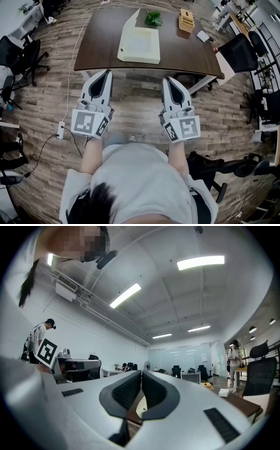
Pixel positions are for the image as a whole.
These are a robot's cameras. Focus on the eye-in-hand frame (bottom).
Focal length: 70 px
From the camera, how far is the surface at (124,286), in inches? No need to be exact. Roughly 83 in.
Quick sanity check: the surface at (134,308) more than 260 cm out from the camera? Yes
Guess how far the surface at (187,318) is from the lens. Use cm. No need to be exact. I'd say 338 cm.
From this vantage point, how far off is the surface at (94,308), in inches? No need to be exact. Close to 89 in.
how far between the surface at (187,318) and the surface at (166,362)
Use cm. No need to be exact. Around 314 cm.
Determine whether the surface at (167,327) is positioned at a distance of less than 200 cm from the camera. No
